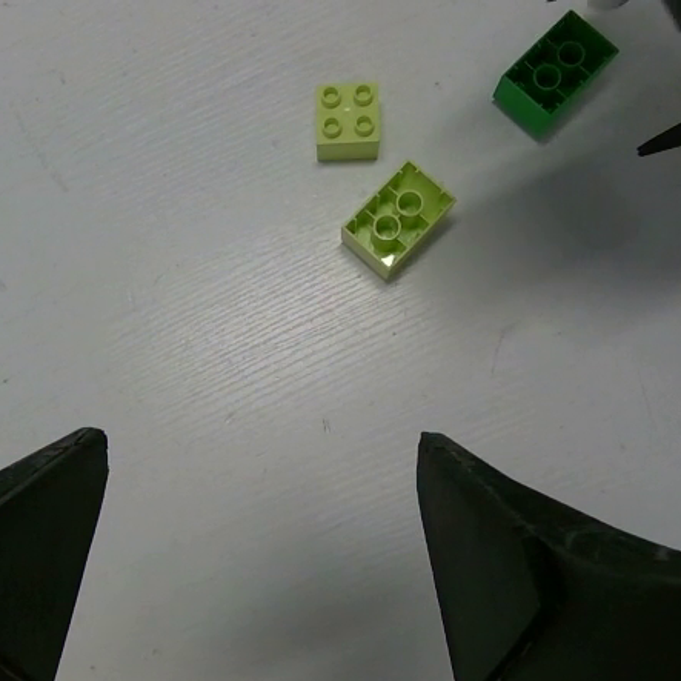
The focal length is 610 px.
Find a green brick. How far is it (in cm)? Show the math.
Location: (546, 80)
Opposite edges: (528, 52), (576, 94)
Size in the image = √((576 - 528)² + (94 - 52)²) = 64 px
Real size ≈ 3.2 cm
Distance = focal length · real size / size in the image = 610 · 3.2 / 64 = 30.5 cm
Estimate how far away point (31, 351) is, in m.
0.32
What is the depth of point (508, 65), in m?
0.31
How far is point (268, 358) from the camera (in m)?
0.31
